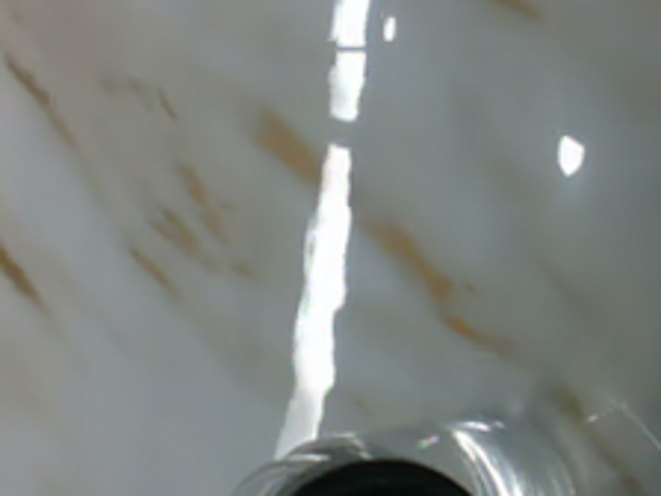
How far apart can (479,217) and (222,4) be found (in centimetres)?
13.5

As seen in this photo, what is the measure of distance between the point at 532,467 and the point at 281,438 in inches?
3.99

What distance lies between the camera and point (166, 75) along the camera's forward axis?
0.51 m

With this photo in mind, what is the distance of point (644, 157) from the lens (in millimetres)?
398

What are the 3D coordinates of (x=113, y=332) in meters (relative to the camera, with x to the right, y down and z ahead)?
(-0.083, 0.032, 0.524)

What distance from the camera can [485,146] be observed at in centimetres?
43.0

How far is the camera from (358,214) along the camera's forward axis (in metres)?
0.46

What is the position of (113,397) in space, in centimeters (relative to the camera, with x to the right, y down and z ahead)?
(-8.3, 5.7, 52.3)

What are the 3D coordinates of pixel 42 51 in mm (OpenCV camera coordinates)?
(-116, -79, 548)

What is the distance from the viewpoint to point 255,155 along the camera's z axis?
48.5 centimetres

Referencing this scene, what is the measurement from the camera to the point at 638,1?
39.9cm

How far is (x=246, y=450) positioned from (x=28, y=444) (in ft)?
0.36

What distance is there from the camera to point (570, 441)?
411 mm

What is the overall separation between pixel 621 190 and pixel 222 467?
18.3cm

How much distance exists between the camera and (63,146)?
54.1 cm

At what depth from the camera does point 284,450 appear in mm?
475

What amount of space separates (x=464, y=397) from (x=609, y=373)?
0.170 feet

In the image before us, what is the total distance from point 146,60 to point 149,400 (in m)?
0.13
